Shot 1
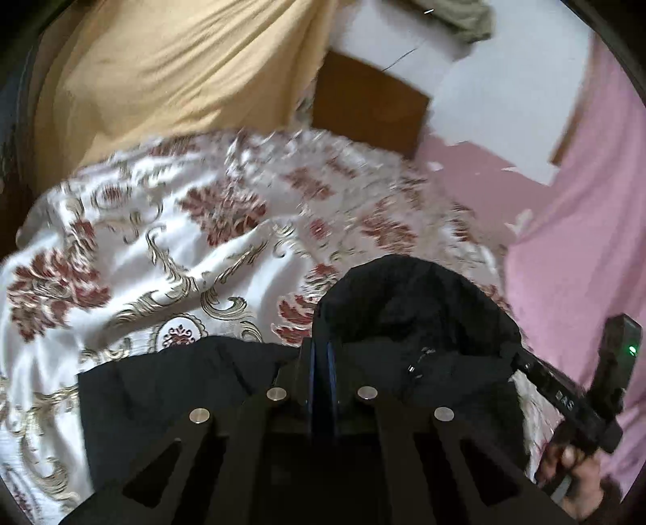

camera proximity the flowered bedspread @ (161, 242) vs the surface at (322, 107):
The flowered bedspread @ (161, 242)
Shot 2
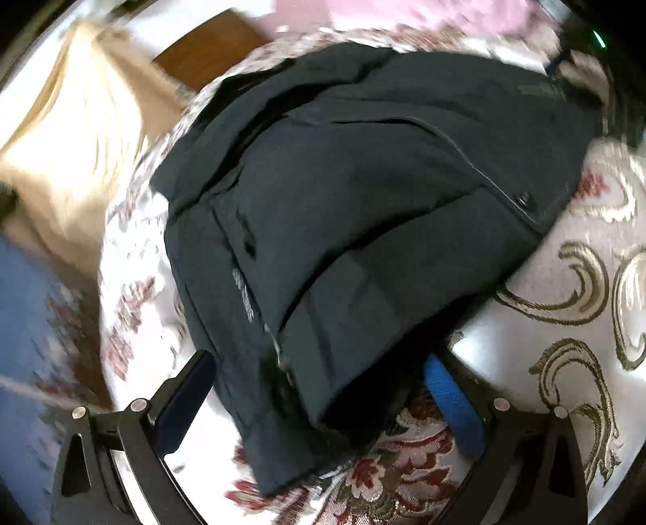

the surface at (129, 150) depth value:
84 centimetres
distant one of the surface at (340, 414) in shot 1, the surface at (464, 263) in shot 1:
The surface at (464, 263) in shot 1
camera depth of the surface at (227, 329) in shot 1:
26 centimetres
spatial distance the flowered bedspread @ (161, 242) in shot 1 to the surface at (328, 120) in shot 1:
115 centimetres
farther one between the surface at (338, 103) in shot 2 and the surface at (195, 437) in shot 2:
The surface at (338, 103) in shot 2
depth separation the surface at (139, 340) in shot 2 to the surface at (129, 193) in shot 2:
34 centimetres
